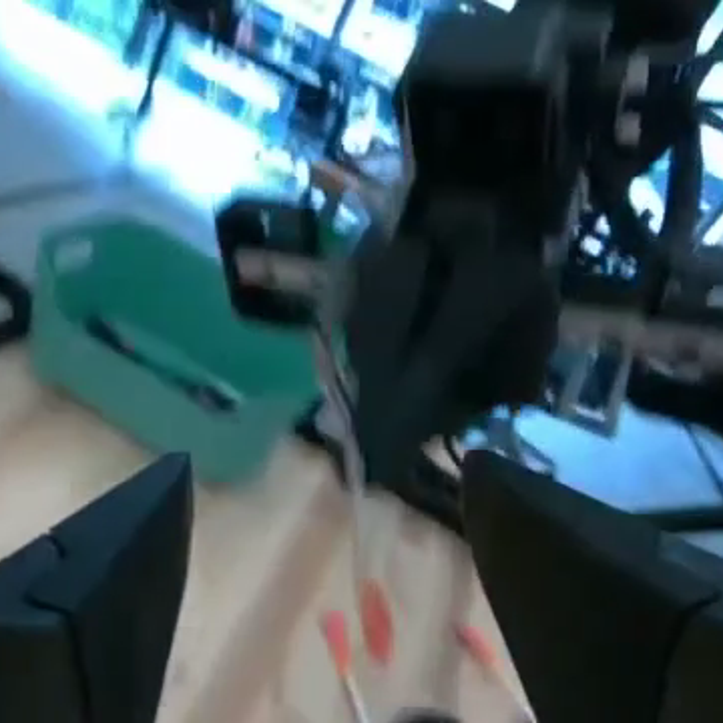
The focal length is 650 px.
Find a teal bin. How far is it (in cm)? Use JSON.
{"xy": [149, 282], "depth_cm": 68.7}
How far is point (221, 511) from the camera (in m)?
0.555
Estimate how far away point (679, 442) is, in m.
3.782
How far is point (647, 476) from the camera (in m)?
3.162
